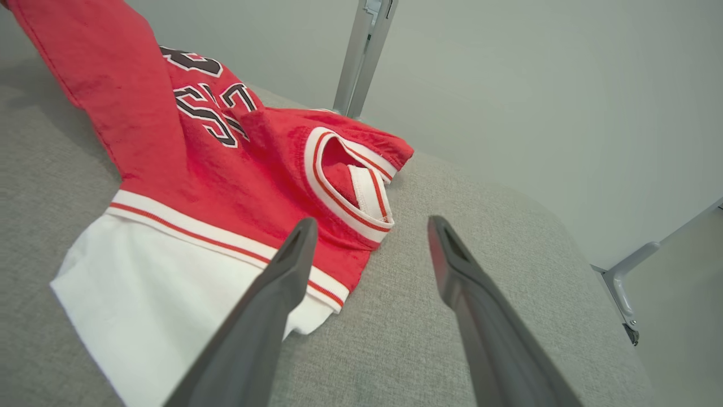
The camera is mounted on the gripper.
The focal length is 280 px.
So how far away from us is the point at [308, 381] in this picture? No need to be exact.

16 centimeters

Roughly how far is the point at [184, 139] from the point at [246, 241] in the actual scene? No need to be exact.

10 centimeters

What distance separates the point at [184, 139] from the camera? No need to be exact.

21 centimeters

Distance, the point at [110, 101] to the point at [186, 203]? No need to be exact.

9 centimeters

From the camera, how far is the point at [112, 191]? No need to be exact.

19 centimeters

Is the gap between the camera and the point at [186, 203] smaller than 10 centimeters? Yes or no?

no

